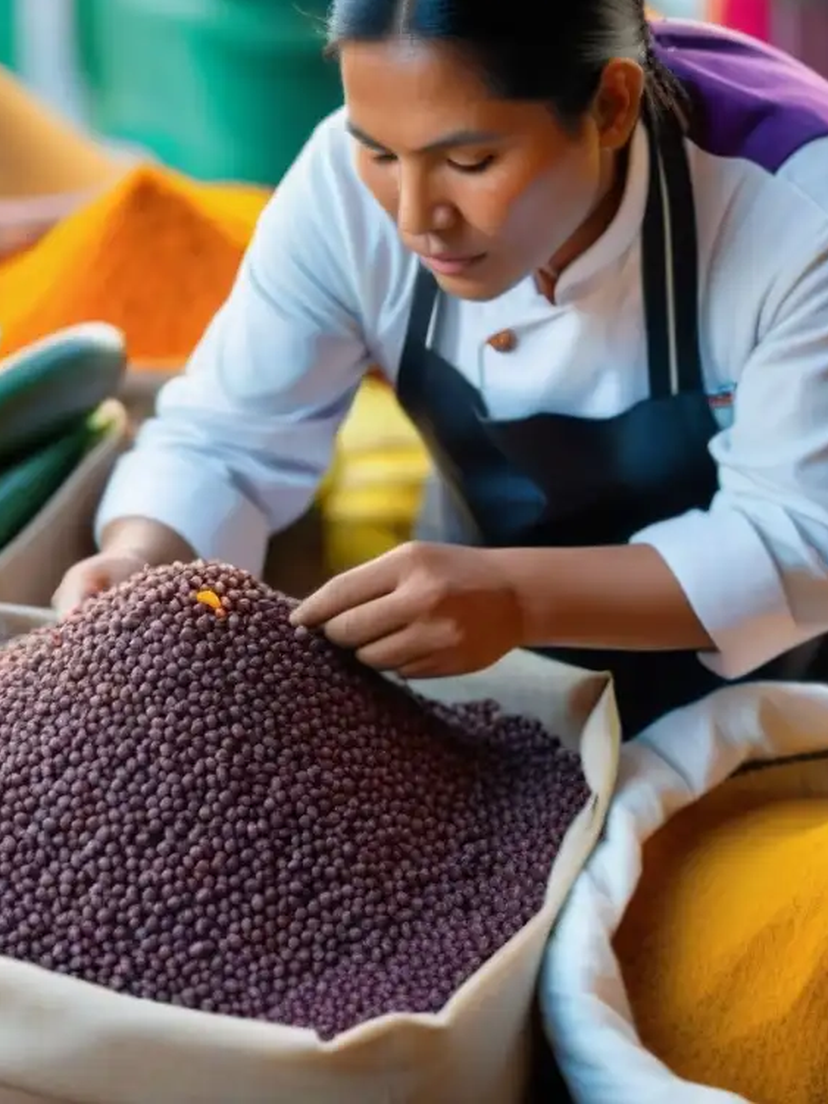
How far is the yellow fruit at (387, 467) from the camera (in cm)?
145.1
